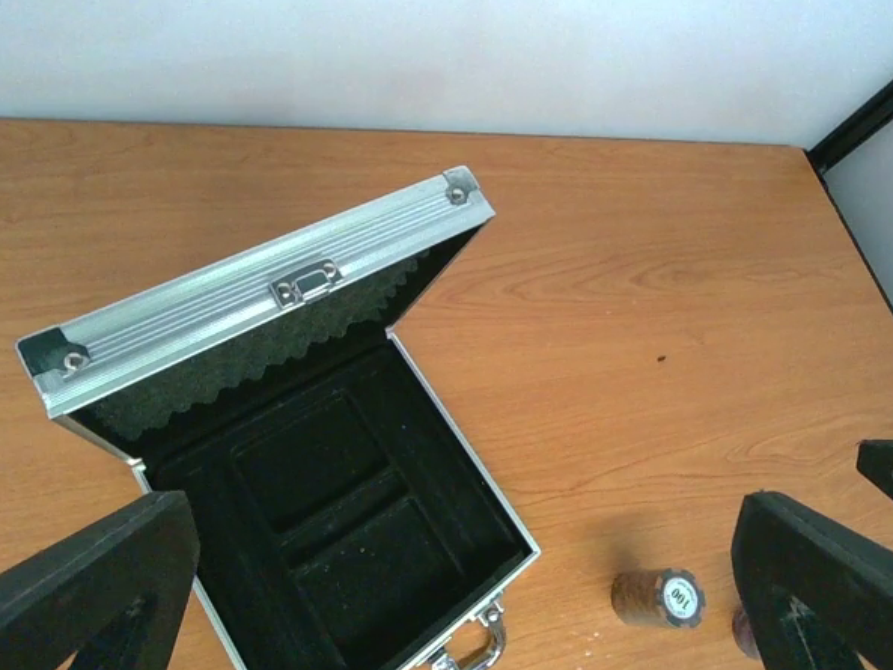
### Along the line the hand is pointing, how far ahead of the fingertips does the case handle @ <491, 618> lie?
around 21.0 centimeters

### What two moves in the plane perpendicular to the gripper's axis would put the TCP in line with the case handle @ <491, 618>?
1.9 centimeters right and 29.1 centimeters down

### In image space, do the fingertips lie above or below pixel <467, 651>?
above

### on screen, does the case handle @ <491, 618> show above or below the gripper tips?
below

